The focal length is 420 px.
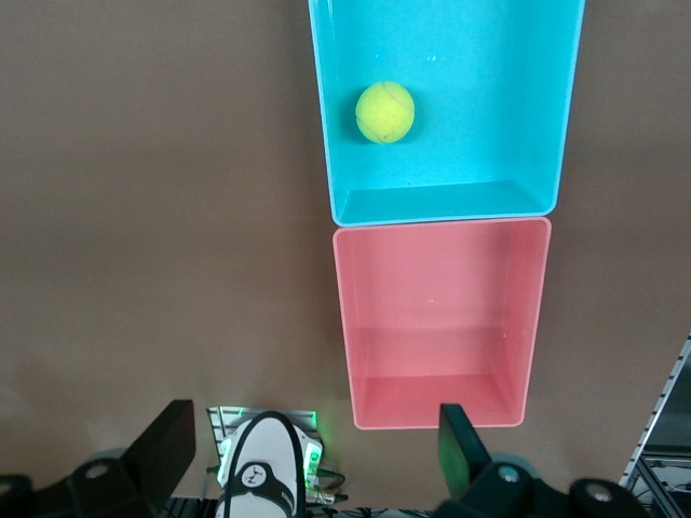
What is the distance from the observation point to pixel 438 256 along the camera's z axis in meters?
0.58

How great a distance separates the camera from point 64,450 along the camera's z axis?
2.700ft

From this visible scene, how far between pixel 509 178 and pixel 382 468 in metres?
0.58

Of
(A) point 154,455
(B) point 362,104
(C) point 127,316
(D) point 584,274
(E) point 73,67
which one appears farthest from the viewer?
(C) point 127,316

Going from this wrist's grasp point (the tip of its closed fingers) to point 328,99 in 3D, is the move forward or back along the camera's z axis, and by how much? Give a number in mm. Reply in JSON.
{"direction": "forward", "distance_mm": 265}

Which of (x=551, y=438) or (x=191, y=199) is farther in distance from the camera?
(x=551, y=438)

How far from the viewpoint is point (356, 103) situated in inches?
19.56

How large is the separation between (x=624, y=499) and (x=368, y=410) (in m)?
0.58

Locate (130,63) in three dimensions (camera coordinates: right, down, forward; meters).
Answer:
(-0.258, -0.234, 0.490)

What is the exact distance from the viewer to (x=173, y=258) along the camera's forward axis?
0.61 meters

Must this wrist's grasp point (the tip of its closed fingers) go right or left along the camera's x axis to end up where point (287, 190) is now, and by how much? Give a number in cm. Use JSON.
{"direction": "left", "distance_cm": 6.9}

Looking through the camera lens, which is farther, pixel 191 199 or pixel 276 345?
pixel 276 345

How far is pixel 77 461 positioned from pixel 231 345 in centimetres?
47.4

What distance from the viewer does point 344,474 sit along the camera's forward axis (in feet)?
2.65

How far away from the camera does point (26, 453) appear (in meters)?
0.83

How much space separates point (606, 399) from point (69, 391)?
92.8cm

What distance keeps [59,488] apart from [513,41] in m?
0.53

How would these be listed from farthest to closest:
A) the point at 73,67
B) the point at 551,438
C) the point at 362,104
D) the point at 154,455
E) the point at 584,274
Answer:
the point at 551,438 → the point at 584,274 → the point at 73,67 → the point at 362,104 → the point at 154,455

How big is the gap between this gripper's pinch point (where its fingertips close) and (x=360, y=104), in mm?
377

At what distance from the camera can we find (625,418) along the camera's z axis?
0.70m

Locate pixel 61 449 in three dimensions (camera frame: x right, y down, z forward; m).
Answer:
(-0.570, 0.375, 0.822)

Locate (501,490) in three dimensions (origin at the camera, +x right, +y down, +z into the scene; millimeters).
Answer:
(36, 54, 98)

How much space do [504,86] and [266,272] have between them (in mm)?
393

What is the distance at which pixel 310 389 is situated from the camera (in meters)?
0.71

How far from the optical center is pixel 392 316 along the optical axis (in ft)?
2.07

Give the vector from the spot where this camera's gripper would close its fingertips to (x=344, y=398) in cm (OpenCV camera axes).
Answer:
(0.5, 17.7, 55.1)

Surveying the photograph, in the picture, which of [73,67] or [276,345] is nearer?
[73,67]
